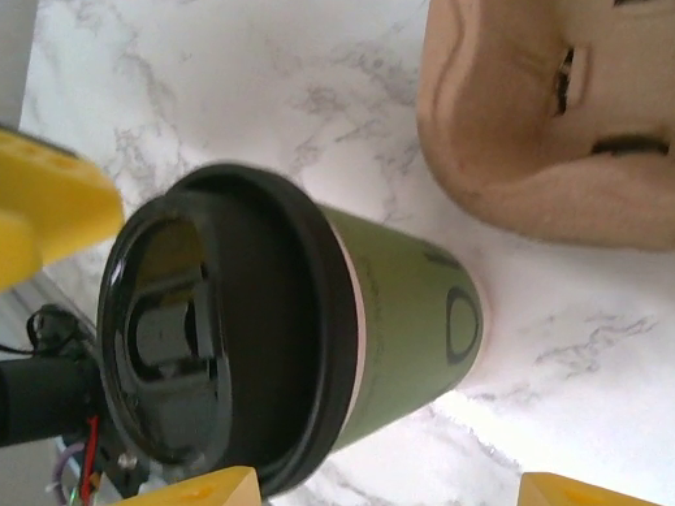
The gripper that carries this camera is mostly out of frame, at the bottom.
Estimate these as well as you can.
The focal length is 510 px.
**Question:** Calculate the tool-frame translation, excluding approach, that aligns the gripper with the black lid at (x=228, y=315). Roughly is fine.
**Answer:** Left by 3 centimeters and up by 2 centimeters

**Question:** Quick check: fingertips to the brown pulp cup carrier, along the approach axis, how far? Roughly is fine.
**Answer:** About 10 centimeters

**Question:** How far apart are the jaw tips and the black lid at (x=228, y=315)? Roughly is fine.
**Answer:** About 5 centimeters

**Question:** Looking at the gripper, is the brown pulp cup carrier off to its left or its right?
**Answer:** Right

